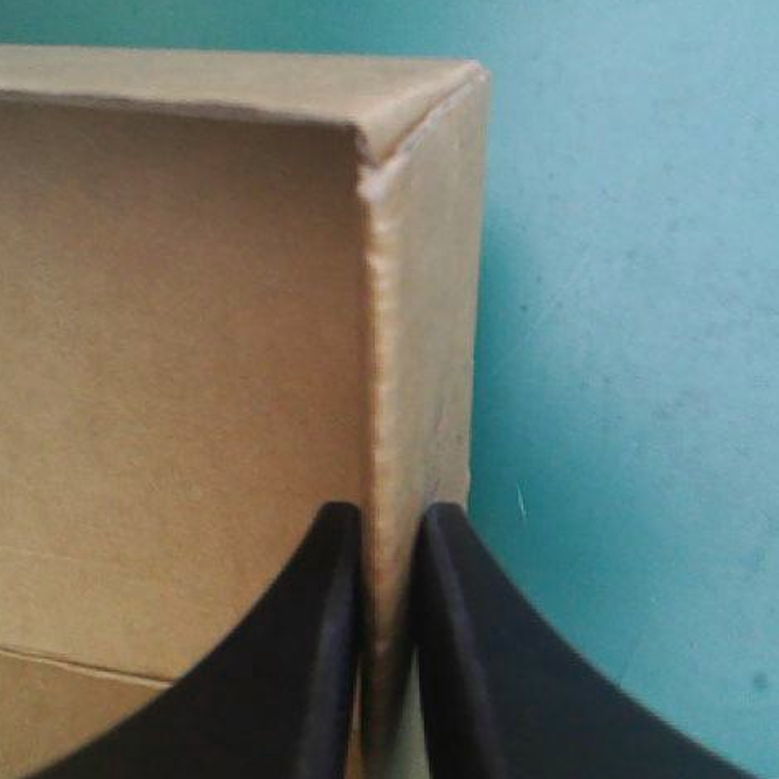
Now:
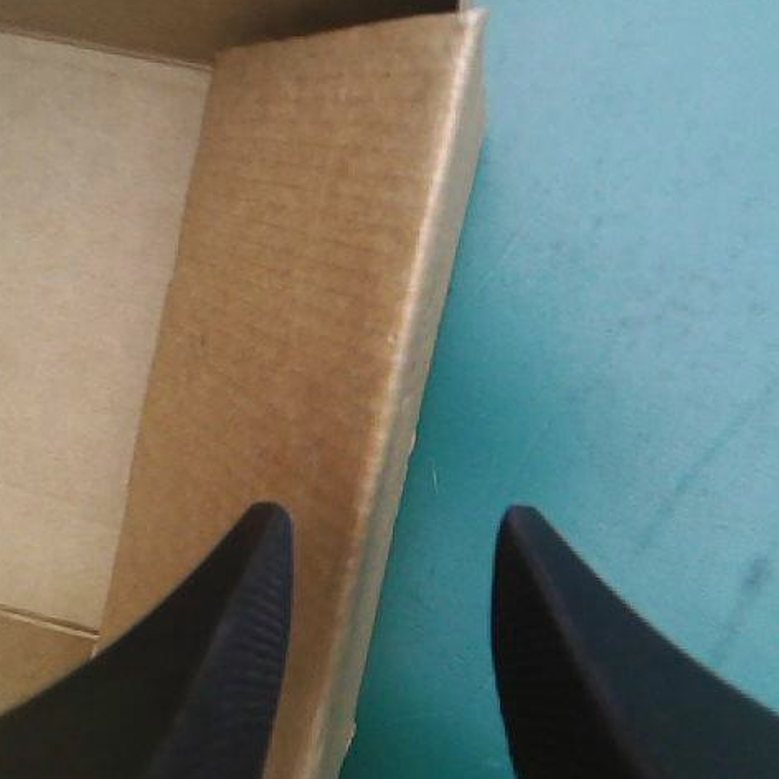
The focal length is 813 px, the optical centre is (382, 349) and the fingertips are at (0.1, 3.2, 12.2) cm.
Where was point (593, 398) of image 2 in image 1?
[683, 412]
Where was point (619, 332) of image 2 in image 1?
[706, 341]
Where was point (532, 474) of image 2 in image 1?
[625, 496]
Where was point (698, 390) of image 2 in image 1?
out of view
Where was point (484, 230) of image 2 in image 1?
[554, 243]
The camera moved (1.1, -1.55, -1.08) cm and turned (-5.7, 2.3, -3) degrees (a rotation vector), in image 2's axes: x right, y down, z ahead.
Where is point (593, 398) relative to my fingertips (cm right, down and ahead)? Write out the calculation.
Same point in image 1: (683, 412)
Lens distortion: small
With the camera's turn undone = (683, 412) rotated by (5.7, -2.3, 3) degrees = (644, 345)
Parallax in y = 345 - 398 = -53 px
Pixels from centre = 345 - 349 = -4 px
Depth = (focal length · move down - pixels from centre · move ahead) / parallax = (813 · (-1.55) - (-4) · (-1.08)) / (-53) = (-1260.15 - 4.32) / (-53) = -1264.47 / (-53) = 23.9 cm
Right of the camera = (x - centre x) · depth / focal length = (593 - 382) · 23.9 / 813 = 6.2 cm
Down from the camera = (y - centre y) · depth / focal length = (398 - 349) · 23.9 / 813 = 1.4 cm
From the fingertips = (right, down, depth) - fingertips = (6.2, 1.4, 23.9) - (0.1, 3.2, 12.2) = (6.1, -1.8, 11.7) cm
Between the fingers? no
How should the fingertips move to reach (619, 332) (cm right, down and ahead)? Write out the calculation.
Same point in image 1: (706, 341)
Lens distortion: small
With the camera's turn undone = (706, 341) rotated by (5.7, -2.3, 3) degrees = (672, 277)
Parallax in y = 277 - 332 = -55 px
Pixels from centre = 277 - 349 = -72 px
Depth = (focal length · move down - pixels from centre · move ahead) / parallax = (813 · (-1.55) - (-72) · (-1.08)) / (-55) = (-1260.15 - 77.76) / (-55) = -1337.91 / (-55) = 24.3 cm
Right of the camera = (x - centre x) · depth / focal length = (619 - 382) · 24.3 / 813 = 7.1 cm
Down from the camera = (y - centre y) · depth / focal length = (332 - 349) · 24.3 / 813 = -0.5 cm
From the fingertips = (right, down, depth) - fingertips = (7.1, -0.5, 24.3) - (0.1, 3.2, 12.2) = (7.0, -3.7, 12.1) cm
Between the fingers? no
